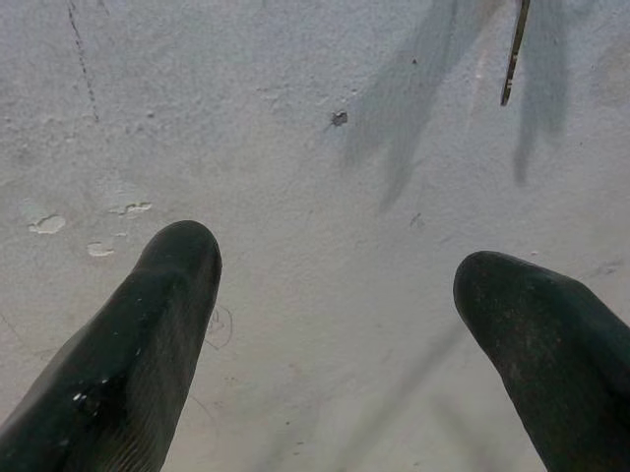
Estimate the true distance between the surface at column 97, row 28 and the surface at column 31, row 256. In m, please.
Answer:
0.118 meters
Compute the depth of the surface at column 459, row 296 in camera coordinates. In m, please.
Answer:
0.104 meters
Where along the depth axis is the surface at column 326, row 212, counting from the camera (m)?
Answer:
0.227 meters
